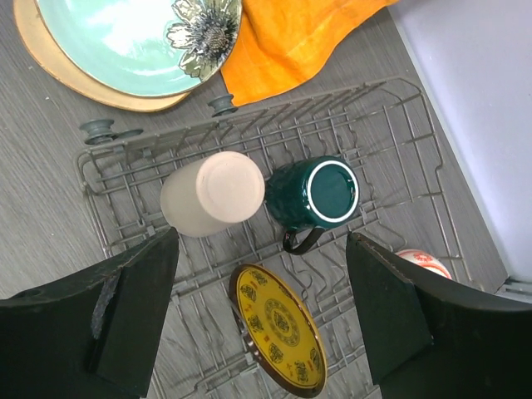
Q1. Where would you grab the plate @ column 154, row 47, its right or left side, to pull it out toward the nearest side edge of the image?
Options: right | left
A1. left

Q2. Should a hand pushing the dark teal mug toward the gripper rest on its right side, camera's view?
Options: yes | no
A2. yes

Q3. Trading the positions of the dark teal mug and the cup, which of them, the cup or the dark teal mug, moves to the right?
Options: the cup | the dark teal mug
A3. the cup

Q4. Within the frame, could more equal-width items be lined up side by side to the left of the plate @ column 154, row 47 than to its right?
Options: yes | no
A4. no

